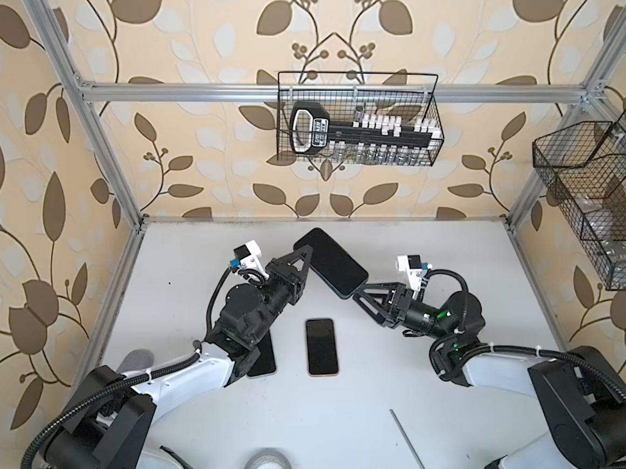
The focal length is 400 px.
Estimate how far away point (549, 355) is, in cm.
53.3
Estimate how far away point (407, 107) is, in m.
0.948
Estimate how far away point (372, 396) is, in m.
0.893
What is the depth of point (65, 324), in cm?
92.2
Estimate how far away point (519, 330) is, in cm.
98.1
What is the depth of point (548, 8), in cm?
80.8
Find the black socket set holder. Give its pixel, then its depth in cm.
(379, 135), 83.5 cm
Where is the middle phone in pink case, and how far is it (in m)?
(322, 348), 0.947 m
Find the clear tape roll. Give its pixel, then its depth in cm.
(268, 454), 77.4 cm
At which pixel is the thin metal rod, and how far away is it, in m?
(410, 447), 0.812 m
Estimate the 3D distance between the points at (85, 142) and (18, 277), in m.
0.417
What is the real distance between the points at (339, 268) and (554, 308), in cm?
70.4
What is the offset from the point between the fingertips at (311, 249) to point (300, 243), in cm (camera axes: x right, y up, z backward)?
-2.3, 1.3, 0.0
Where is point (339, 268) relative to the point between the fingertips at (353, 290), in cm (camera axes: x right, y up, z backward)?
-3.1, 4.4, 2.1
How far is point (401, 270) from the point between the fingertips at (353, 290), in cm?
10.3
